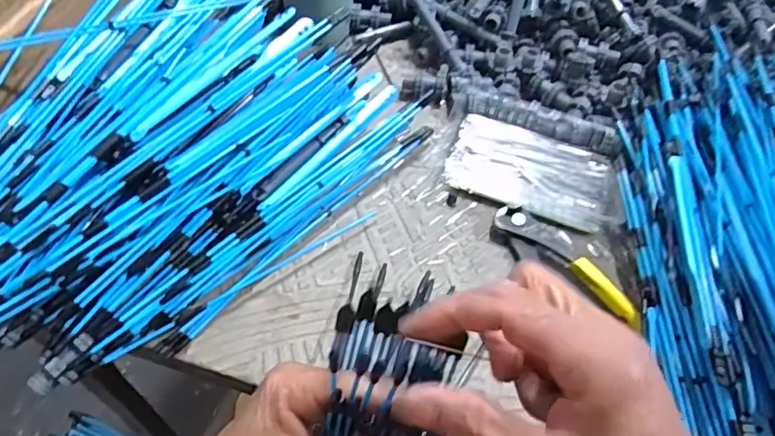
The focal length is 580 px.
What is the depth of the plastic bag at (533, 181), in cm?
46.1
